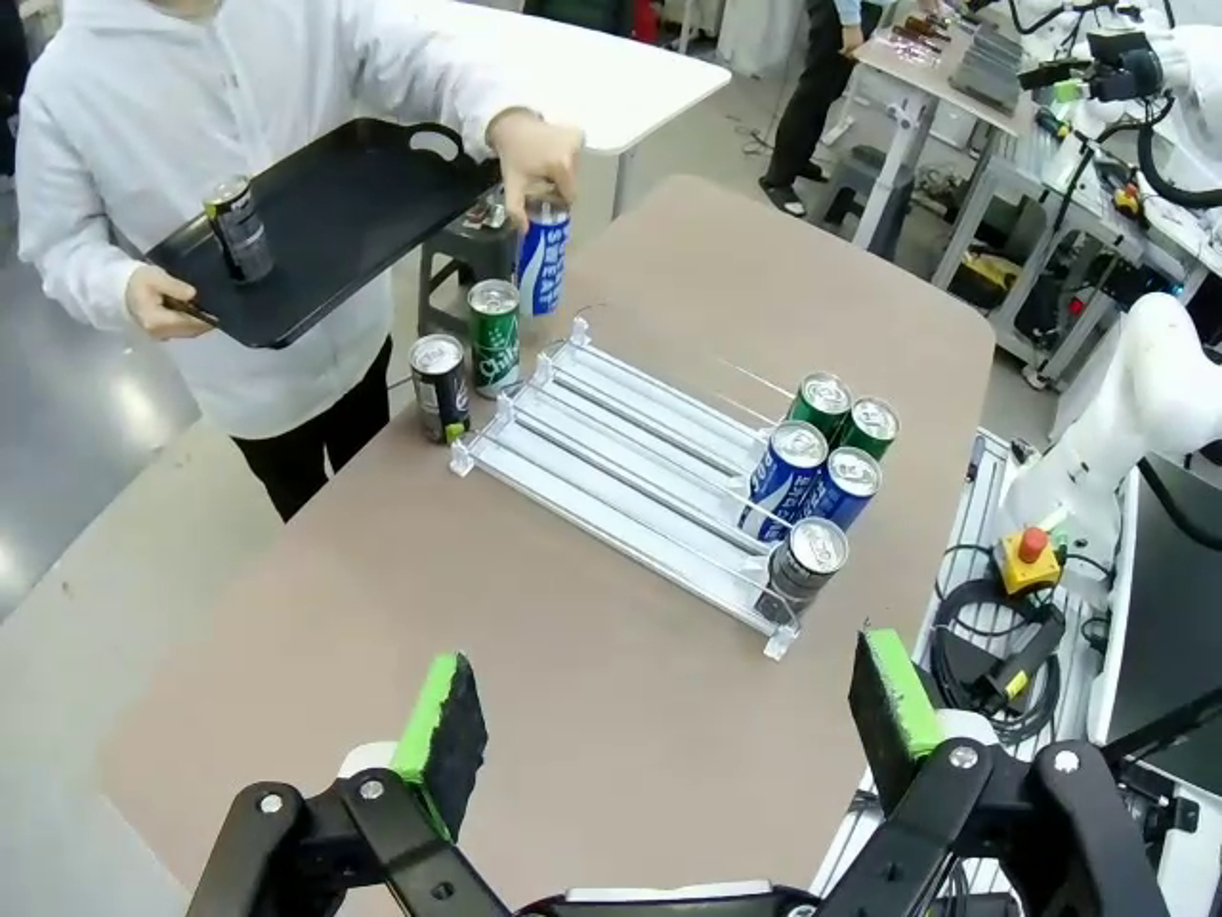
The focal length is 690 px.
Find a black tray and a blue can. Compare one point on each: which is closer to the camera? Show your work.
Black tray: at (371, 190), depth ≈ 74.2 cm
Blue can: at (787, 472), depth ≈ 58.5 cm
Compare the depths: 58.5 < 74.2
Closer to the camera: blue can
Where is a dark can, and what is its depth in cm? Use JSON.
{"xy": [812, 553], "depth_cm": 54.7}
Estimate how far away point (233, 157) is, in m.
0.637
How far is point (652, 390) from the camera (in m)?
0.792
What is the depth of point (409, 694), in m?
0.563
